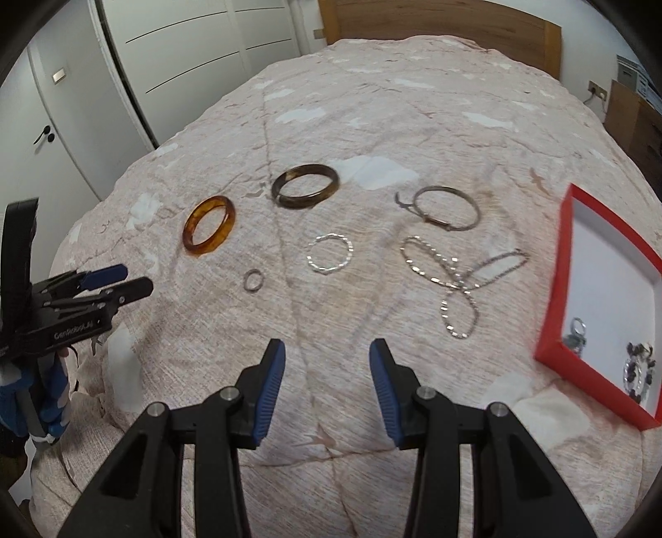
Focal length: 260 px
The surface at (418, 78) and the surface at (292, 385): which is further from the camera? the surface at (418, 78)
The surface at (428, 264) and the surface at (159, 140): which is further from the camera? the surface at (159, 140)
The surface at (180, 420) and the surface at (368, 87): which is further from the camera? the surface at (368, 87)
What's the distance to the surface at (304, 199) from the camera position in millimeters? 249 mm
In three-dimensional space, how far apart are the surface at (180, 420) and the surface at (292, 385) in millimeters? 108 mm
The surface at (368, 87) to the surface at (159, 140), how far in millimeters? 913 mm
